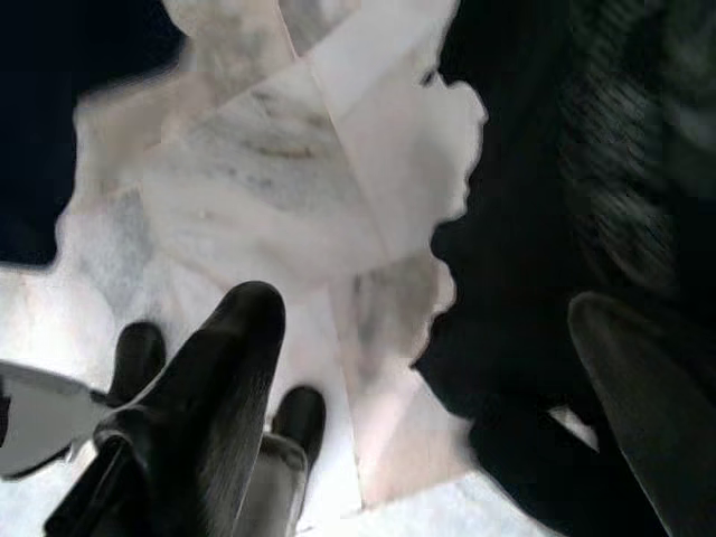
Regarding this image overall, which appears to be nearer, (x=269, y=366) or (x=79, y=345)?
(x=269, y=366)

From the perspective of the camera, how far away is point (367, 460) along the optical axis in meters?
0.626

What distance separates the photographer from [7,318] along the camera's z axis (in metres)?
0.679

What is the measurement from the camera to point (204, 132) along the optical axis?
694 millimetres

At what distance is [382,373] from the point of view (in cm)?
63.7

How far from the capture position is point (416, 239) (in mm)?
656

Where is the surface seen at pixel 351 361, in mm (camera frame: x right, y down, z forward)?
(-8, 141, 641)

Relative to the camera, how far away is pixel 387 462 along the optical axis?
62.4cm

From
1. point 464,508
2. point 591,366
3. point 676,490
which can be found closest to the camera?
point 676,490

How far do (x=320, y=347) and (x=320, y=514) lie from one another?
0.229 meters

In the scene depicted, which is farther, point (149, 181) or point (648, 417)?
point (149, 181)

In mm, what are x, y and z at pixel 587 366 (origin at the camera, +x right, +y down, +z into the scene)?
(49, 22, 96)

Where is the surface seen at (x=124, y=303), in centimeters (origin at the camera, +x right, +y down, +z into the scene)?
(-34.6, 6.1, 66.9)

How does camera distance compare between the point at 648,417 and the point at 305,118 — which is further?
the point at 305,118

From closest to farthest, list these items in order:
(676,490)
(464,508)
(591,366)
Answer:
(676,490), (591,366), (464,508)

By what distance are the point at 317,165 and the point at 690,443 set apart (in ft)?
2.112

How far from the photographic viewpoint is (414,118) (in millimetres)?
678

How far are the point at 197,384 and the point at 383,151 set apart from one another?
0.641 m

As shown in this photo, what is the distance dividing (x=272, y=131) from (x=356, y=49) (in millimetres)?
182

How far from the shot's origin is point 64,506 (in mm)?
63

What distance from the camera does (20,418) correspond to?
389mm

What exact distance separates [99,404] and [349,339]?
0.317m

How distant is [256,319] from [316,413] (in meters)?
0.571
